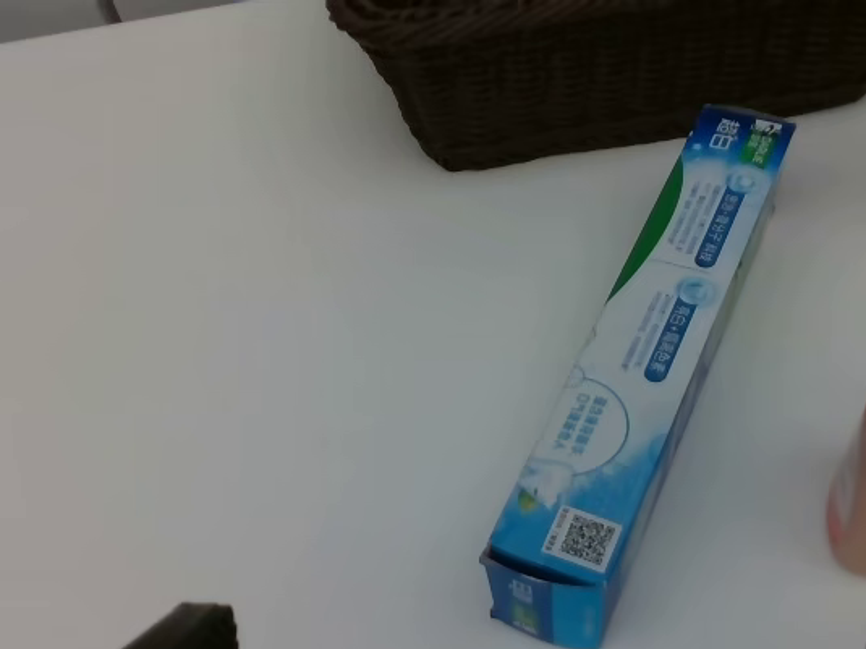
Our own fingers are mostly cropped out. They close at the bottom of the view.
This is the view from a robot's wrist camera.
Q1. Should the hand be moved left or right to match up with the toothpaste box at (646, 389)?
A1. It's right for the toothpaste box at (646, 389).

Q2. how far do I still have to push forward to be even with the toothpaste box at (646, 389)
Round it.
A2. The toothpaste box at (646, 389) is 22 centimeters ahead.

